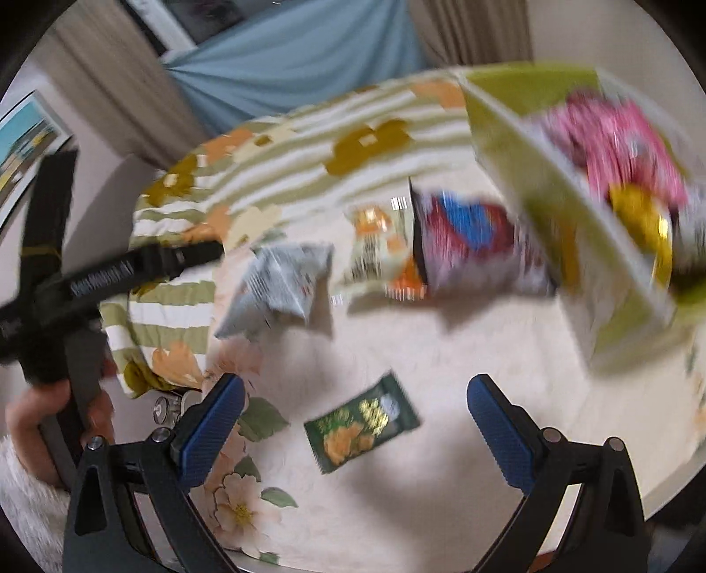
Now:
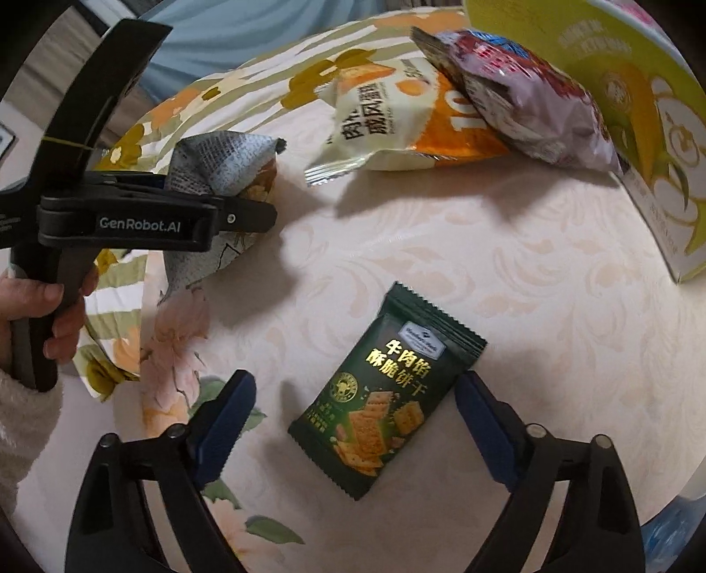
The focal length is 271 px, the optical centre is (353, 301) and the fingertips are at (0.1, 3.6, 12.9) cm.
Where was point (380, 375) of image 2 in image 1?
[361, 415]
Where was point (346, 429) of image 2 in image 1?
[335, 437]
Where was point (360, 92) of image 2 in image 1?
[364, 242]
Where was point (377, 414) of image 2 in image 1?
[352, 433]
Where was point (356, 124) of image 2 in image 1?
[359, 268]
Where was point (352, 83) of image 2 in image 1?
[362, 230]
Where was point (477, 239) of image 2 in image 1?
[425, 341]
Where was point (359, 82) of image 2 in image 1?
[366, 230]
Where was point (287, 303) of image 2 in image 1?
[313, 362]
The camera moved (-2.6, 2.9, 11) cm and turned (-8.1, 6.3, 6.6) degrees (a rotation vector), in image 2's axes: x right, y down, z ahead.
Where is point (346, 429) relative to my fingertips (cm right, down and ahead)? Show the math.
Same point in image 1: (335, 437)
Lens distortion: too large to triangulate
Estimated depth ≈ 12.1 cm
Right of the camera ≈ -0.4 cm
Down from the camera ≈ 6.2 cm
Offset = (right, down, depth) − fingertips = (-0.4, 6.2, 12.1) − (0.1, 3.6, 12.9) = (-0.5, 2.6, -0.8) cm
Would closing now pinch that exact spot? no
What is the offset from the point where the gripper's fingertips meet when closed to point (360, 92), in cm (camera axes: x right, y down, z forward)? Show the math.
Same point in image 1: (364, 242)
Lens distortion: too large to triangulate
Estimated depth ≈ 11.1 cm
Right of the camera ≈ 0.4 cm
Down from the camera ≈ -11.0 cm
Offset = (right, down, depth) − fingertips = (0.4, -11.0, 11.1) − (0.1, 3.6, 12.9) = (0.3, -14.6, -1.8) cm
Would closing now pinch that exact spot? no
